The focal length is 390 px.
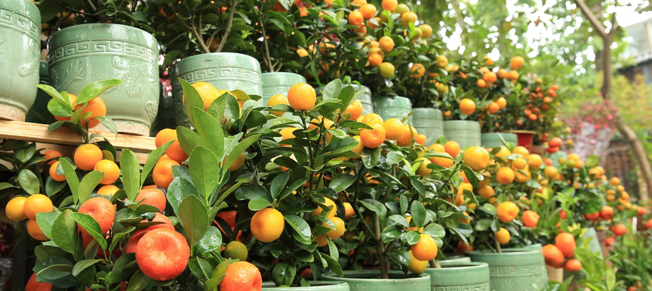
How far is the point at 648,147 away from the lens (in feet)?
13.2

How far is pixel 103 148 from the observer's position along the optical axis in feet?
1.86

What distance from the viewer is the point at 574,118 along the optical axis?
3266 mm

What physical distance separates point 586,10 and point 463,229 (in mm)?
2045

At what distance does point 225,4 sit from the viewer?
0.75 meters

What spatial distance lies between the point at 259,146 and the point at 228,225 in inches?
5.9

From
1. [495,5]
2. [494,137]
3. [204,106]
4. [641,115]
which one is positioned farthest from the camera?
[641,115]

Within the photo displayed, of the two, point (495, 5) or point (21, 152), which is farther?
point (495, 5)

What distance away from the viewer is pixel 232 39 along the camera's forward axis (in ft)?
2.55

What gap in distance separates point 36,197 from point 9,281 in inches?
31.2

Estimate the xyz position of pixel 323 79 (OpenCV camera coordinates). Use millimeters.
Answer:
(-7, -169, 1006)

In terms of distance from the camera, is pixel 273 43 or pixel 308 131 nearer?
pixel 308 131

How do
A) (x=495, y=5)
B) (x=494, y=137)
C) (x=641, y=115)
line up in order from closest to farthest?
1. (x=494, y=137)
2. (x=495, y=5)
3. (x=641, y=115)

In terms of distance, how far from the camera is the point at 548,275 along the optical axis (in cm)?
114

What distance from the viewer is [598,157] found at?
4.54ft

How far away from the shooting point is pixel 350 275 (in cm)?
65

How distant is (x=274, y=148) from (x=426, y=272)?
36cm

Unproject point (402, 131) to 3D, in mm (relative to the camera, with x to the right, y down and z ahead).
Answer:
(118, -22, 603)

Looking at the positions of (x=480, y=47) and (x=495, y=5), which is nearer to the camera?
(x=480, y=47)

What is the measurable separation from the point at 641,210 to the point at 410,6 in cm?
131

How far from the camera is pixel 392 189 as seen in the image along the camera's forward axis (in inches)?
27.8

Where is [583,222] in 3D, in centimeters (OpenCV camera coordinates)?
(97, 29, 146)

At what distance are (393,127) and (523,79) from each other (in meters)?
1.22
